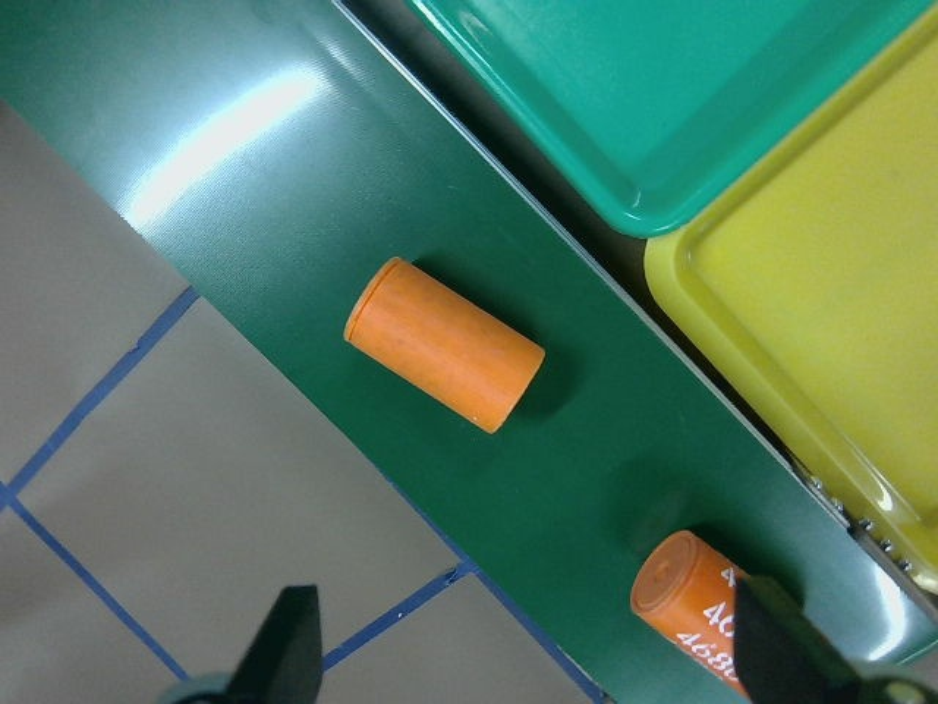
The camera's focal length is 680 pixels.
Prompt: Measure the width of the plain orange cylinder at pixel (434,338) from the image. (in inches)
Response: About 1.7 inches

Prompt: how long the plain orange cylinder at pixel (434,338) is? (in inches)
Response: About 3.2 inches

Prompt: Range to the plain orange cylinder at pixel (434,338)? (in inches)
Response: About 11.6 inches

